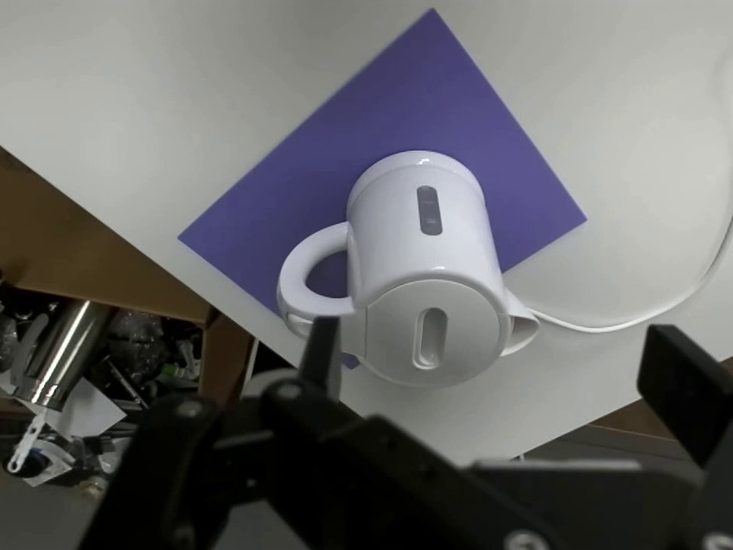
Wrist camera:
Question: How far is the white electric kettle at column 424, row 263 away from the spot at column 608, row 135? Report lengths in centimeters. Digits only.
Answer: 25.6

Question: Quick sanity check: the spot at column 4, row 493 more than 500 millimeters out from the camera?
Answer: yes

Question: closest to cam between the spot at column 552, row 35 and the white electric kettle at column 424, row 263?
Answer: white electric kettle at column 424, row 263

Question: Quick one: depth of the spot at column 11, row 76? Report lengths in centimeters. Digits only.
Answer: 47.7

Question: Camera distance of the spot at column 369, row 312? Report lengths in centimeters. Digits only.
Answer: 39.9

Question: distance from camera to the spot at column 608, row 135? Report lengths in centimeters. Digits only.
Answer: 51.2

